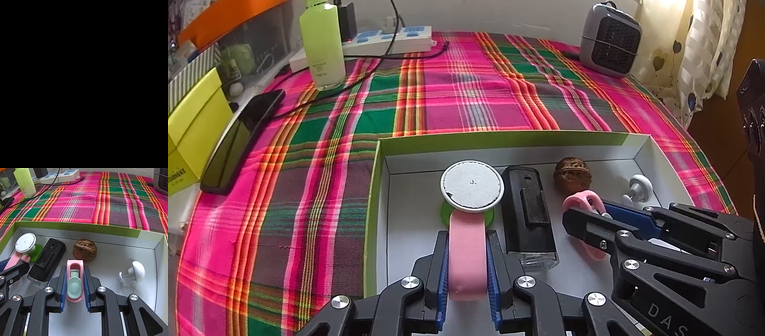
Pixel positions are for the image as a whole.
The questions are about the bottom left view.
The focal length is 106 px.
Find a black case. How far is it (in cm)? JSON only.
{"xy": [48, 260], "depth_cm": 12.6}
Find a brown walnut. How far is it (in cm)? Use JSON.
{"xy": [85, 251], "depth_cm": 12.4}
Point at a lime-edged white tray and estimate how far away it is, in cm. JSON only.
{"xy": [160, 251], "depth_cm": 10.4}
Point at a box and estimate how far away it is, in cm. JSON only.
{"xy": [74, 228], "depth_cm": 14.3}
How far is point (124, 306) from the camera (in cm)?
6.3
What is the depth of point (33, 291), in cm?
12.5
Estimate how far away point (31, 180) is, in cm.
27.7
